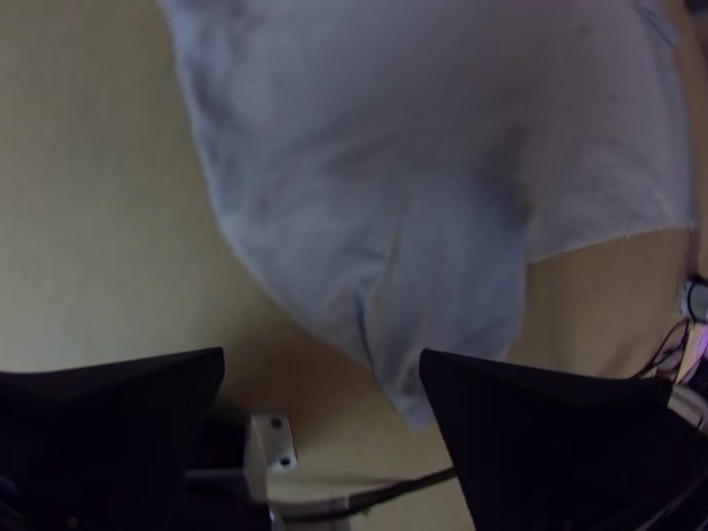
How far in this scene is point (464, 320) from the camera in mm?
224

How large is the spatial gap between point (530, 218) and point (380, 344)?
5.65 inches

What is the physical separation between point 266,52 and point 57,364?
253mm

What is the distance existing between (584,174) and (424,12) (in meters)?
0.186

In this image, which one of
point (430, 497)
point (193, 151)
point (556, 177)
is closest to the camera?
point (193, 151)

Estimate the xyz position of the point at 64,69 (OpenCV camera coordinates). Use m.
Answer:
(-0.186, -0.134, 0.133)

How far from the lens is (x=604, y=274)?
0.872ft

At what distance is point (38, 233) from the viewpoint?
149 millimetres

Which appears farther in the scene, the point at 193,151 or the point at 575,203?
the point at 575,203

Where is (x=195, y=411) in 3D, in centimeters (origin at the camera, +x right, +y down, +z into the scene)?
(-4.4, 4.1, 8.1)

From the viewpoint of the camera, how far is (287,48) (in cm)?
17.0

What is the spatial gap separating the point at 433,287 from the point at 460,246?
3.3cm

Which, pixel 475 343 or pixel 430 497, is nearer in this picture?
pixel 475 343

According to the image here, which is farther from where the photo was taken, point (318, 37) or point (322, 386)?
point (322, 386)

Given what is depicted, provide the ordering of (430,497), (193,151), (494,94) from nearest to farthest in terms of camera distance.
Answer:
(193,151), (494,94), (430,497)

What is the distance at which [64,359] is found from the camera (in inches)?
6.51

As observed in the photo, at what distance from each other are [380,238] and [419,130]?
0.073m

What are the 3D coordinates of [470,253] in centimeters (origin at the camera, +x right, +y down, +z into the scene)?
(7.7, -0.8, 21.7)

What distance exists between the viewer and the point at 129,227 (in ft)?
0.547

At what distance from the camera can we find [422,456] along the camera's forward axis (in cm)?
24.5

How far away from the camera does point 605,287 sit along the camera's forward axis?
0.269 m

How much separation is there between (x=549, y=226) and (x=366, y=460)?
0.230 m

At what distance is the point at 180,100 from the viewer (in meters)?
0.161
